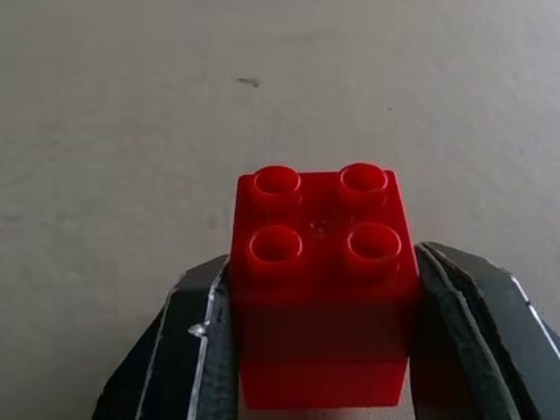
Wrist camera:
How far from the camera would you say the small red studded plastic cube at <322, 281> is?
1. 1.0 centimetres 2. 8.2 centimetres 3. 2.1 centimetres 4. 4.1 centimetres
2. 8.2 centimetres
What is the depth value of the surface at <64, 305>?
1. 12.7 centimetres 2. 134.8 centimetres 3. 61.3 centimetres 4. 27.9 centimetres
1. 12.7 centimetres
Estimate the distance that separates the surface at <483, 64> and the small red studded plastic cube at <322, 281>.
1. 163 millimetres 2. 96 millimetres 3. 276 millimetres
1. 163 millimetres
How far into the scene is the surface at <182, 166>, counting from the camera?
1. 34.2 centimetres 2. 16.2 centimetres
2. 16.2 centimetres
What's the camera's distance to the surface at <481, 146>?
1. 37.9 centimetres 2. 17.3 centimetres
2. 17.3 centimetres
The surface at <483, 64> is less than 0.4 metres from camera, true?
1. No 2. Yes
2. Yes
